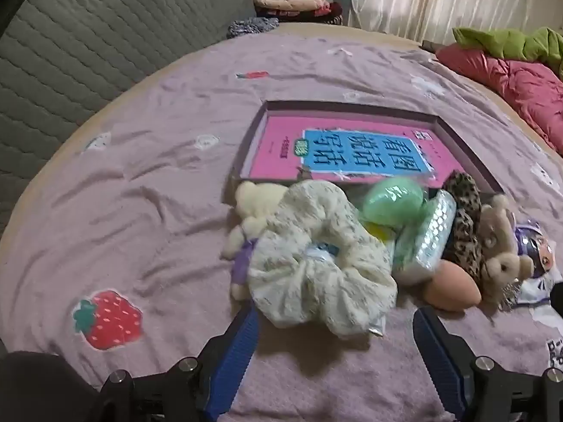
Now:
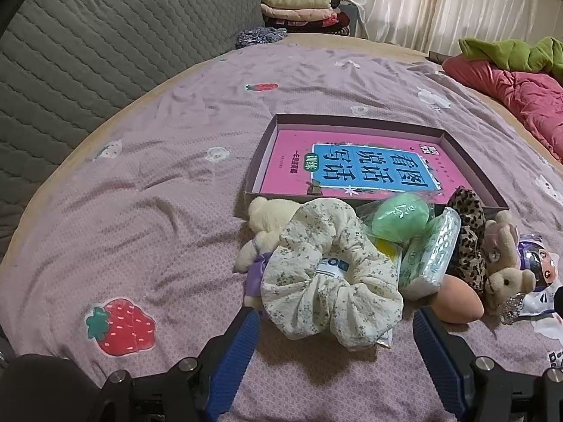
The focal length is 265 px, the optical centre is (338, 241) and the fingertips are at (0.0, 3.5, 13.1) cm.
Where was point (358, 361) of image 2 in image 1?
[350, 350]
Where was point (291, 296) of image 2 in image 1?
[279, 282]
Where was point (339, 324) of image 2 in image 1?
[329, 311]
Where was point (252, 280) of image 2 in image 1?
[239, 267]
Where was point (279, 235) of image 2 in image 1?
[267, 220]
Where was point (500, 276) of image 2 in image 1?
[497, 262]
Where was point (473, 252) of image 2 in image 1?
[468, 237]
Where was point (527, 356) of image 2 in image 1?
[527, 344]
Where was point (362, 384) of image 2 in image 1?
[355, 374]
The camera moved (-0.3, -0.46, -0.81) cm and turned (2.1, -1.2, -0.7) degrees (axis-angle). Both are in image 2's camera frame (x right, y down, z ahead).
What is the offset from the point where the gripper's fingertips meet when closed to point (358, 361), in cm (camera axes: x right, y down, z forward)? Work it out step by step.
Same point in image 1: (350, 350)
Lens distortion: small
Corrected for the turn = (350, 350) rotated by (-2.1, 1.2, 0.7) degrees = (354, 362)
Disparity in x = 354 - 358 = -4 px, too small to triangulate
Estimated depth ≈ 18.4 cm
Right of the camera ≈ 1.5 cm
Down from the camera ≈ 9.1 cm
Offset = (right, down, depth) - fingertips = (1.5, 9.1, 18.4) - (0.0, 3.5, 13.1) = (1.5, 5.6, 5.3) cm
Between the fingers? no
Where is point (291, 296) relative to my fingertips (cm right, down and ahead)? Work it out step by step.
Same point in image 1: (279, 282)
Lens distortion: small
Corrected for the turn = (279, 282) rotated by (-2.1, 1.2, 0.7) degrees = (284, 291)
Disparity in x = 284 - 291 = -7 px, too small to triangulate
Estimated depth ≈ 16.3 cm
Right of the camera ≈ -3.0 cm
Down from the camera ≈ 3.5 cm
Offset = (right, down, depth) - fingertips = (-3.0, 3.5, 16.3) - (0.0, 3.5, 13.1) = (-3.0, 0.0, 3.2) cm
Between the fingers? no
